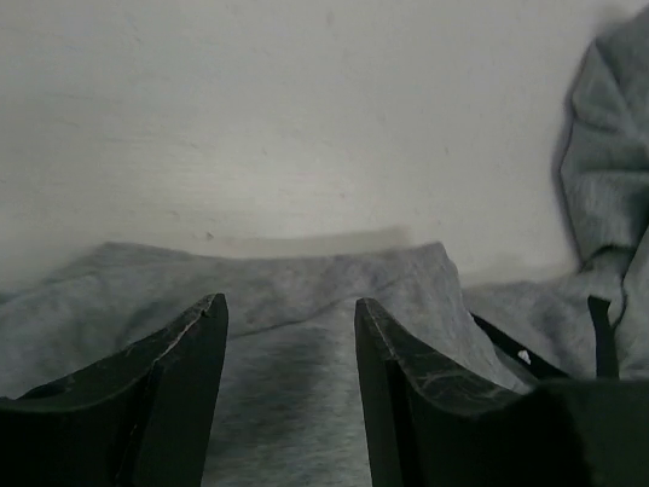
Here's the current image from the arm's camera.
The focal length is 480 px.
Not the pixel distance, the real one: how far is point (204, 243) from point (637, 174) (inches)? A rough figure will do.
Approximately 9 inches.
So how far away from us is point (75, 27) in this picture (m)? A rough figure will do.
0.18 meters from the camera.
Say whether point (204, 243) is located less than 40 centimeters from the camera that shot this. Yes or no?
yes
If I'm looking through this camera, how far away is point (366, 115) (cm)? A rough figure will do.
About 23 centimeters.
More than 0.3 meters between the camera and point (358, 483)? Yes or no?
no
